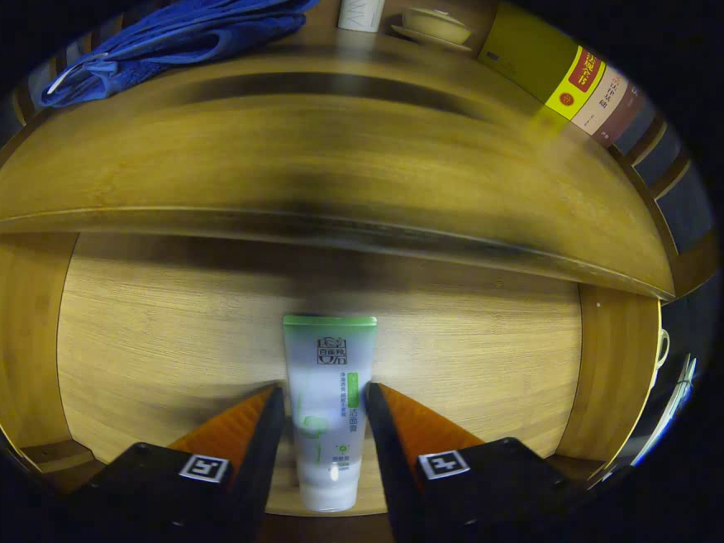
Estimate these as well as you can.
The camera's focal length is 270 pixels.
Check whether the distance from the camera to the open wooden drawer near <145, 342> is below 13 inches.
yes

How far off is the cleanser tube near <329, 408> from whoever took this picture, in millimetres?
138

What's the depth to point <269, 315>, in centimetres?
15.6

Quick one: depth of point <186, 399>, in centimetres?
13.5

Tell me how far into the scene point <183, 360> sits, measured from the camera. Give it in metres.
0.140

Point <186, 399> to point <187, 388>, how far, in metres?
0.011

